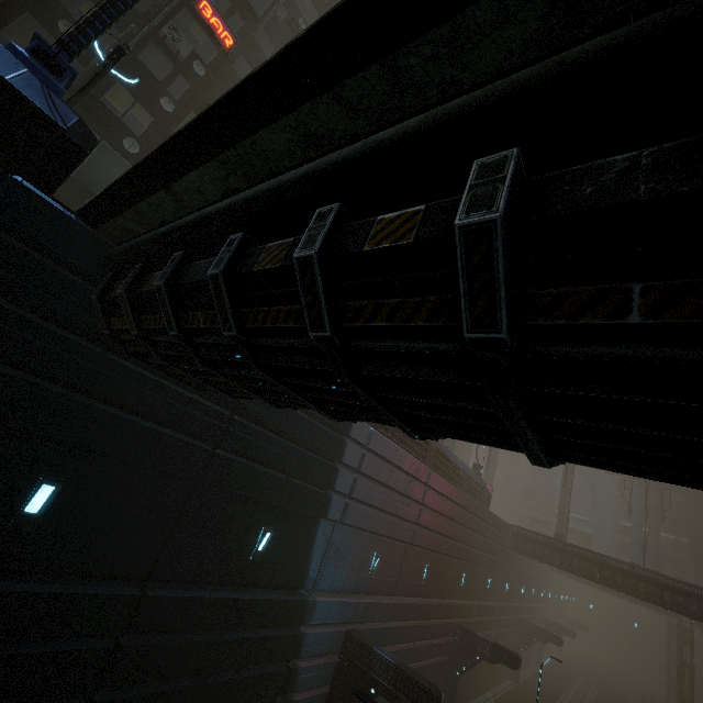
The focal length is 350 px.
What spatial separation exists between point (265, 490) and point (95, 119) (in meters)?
16.5

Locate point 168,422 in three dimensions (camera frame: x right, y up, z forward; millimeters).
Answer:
(-4089, -1584, 7859)

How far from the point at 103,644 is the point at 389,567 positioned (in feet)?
37.6

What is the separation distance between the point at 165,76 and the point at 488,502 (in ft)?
108

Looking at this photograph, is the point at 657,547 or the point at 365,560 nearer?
the point at 365,560

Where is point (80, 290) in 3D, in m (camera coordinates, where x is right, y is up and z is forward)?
(-5.03, 1.13, 6.53)

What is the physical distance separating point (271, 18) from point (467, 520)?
114ft

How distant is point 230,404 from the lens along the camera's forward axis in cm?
903

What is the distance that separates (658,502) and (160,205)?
47096mm

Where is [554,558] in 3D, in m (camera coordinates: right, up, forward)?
(16.30, -16.65, 28.27)

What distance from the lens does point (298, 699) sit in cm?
1129

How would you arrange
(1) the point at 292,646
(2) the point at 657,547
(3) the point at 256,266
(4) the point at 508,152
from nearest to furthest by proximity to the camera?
(4) the point at 508,152 → (3) the point at 256,266 → (1) the point at 292,646 → (2) the point at 657,547

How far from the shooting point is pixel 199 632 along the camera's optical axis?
880cm

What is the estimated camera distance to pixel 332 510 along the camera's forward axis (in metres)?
12.2

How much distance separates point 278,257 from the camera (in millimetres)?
3197

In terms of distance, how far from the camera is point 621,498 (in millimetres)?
46750

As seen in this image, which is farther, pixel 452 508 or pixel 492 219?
pixel 452 508

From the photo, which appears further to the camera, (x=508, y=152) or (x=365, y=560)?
(x=365, y=560)

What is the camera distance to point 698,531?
137 feet

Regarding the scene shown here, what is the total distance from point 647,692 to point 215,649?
7302 cm

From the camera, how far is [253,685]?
9.89 m

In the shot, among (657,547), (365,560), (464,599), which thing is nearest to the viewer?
(365,560)

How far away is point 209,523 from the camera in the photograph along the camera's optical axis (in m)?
8.91
